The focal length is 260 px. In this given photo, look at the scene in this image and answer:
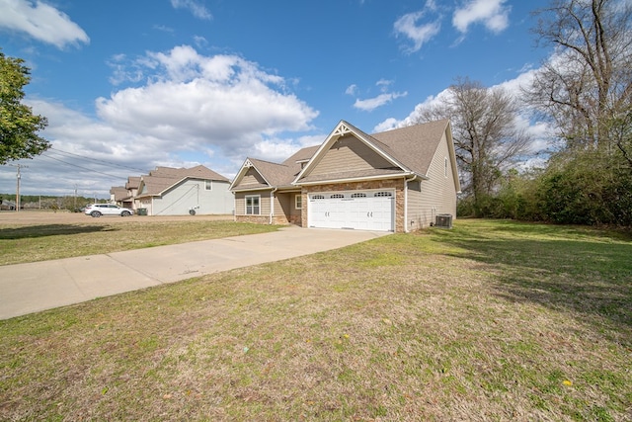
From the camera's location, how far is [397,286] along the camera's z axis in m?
4.59

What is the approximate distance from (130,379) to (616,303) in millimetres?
6186

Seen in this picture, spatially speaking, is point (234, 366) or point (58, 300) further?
point (58, 300)

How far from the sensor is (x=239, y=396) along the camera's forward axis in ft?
6.75

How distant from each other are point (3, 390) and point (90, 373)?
58 centimetres

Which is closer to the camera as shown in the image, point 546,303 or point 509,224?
point 546,303

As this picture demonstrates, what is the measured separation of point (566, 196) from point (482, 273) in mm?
16685

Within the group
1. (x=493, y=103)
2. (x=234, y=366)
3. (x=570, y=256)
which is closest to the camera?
(x=234, y=366)

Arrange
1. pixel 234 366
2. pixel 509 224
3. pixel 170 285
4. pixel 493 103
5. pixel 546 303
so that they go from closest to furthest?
1. pixel 234 366
2. pixel 546 303
3. pixel 170 285
4. pixel 509 224
5. pixel 493 103

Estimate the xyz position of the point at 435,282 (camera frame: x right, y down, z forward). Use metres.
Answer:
(2.22, 1.32, 4.77)

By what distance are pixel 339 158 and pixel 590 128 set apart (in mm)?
13607

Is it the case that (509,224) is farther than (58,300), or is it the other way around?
(509,224)

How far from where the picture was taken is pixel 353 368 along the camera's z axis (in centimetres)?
238

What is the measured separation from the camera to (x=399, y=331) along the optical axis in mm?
3012

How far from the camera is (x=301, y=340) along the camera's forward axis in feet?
9.39

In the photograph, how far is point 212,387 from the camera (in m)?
2.17

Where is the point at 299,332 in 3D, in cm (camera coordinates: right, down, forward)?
(-19, 143, 303)

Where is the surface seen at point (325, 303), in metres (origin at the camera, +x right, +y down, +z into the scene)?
(0.14, 1.38, 3.83)

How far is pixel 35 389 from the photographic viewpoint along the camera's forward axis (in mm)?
2170

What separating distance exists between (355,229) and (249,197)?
9892 millimetres

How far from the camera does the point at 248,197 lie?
20.2m

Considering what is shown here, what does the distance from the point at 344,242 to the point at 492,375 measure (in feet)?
25.1

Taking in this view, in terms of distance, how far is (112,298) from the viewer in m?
4.25
